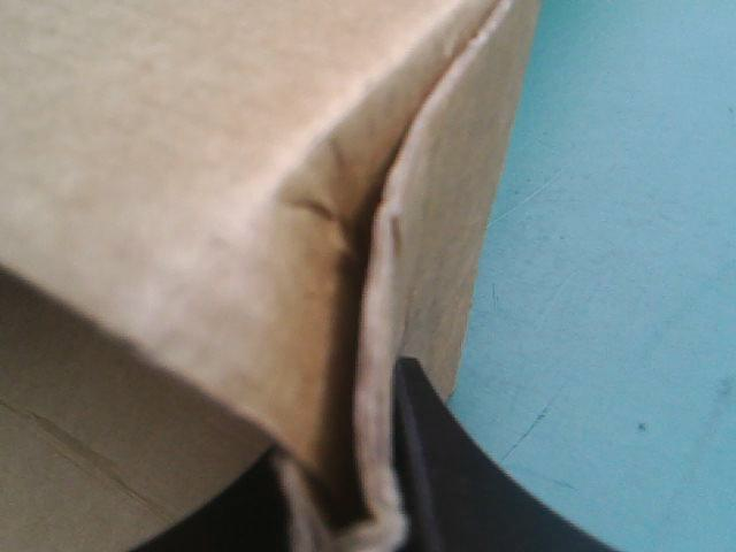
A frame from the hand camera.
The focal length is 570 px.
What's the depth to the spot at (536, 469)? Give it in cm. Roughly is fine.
The depth is 22 centimetres.
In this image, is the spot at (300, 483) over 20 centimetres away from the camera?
No.
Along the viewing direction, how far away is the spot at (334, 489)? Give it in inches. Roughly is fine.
Maybe 3 inches.
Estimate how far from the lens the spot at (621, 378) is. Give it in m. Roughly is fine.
Somewhere near 0.23 metres.
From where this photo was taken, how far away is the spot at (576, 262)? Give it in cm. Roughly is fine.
I'd say 26 centimetres.
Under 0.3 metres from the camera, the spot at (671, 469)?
Yes.
